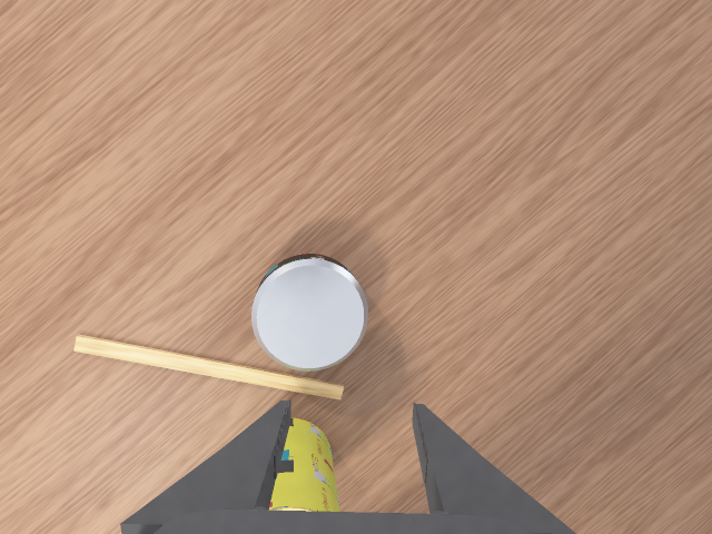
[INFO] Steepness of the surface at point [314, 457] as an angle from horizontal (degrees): 90 deg
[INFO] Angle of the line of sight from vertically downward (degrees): 13 deg
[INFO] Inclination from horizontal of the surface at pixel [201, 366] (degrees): 1 deg
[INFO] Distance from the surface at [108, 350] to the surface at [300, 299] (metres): 0.15 metres
